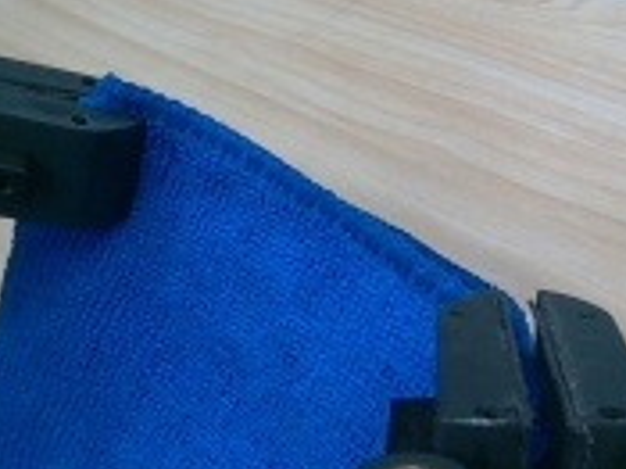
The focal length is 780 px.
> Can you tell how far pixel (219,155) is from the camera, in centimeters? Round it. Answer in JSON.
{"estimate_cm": 15}
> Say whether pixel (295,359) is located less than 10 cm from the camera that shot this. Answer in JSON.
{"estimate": false}
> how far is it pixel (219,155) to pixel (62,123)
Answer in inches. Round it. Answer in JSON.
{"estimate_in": 1}
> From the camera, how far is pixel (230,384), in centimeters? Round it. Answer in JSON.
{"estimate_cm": 15}
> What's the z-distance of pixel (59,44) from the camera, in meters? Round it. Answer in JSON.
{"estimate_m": 0.42}
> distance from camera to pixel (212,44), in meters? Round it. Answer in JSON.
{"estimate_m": 0.39}
